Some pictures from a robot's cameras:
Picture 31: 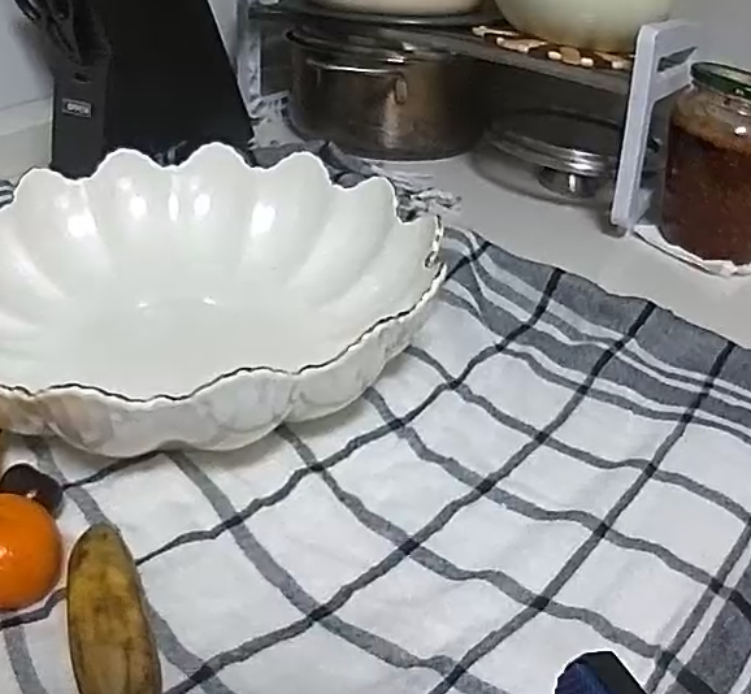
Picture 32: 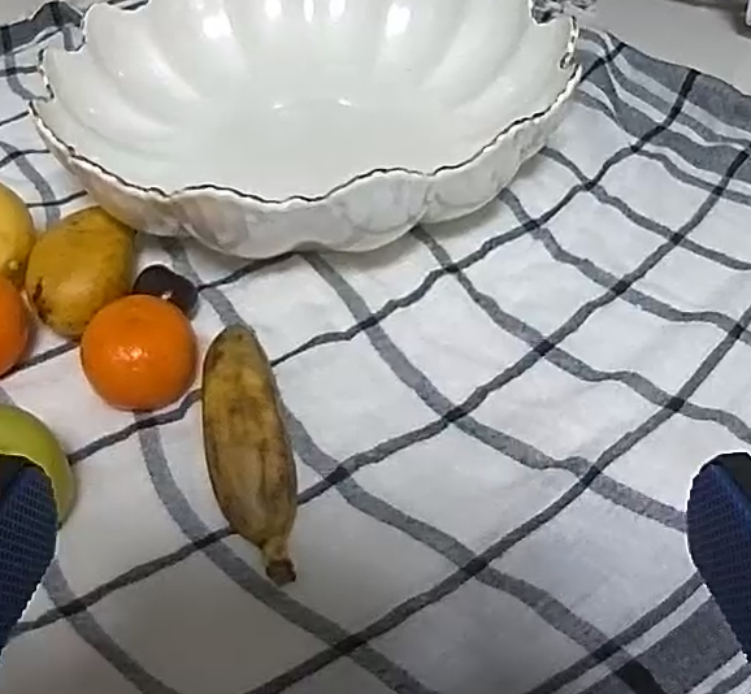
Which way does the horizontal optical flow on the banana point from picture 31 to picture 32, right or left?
Right
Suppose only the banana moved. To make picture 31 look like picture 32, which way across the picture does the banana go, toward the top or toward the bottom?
Toward the top
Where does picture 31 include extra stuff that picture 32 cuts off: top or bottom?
Top
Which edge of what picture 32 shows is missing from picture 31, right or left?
Left
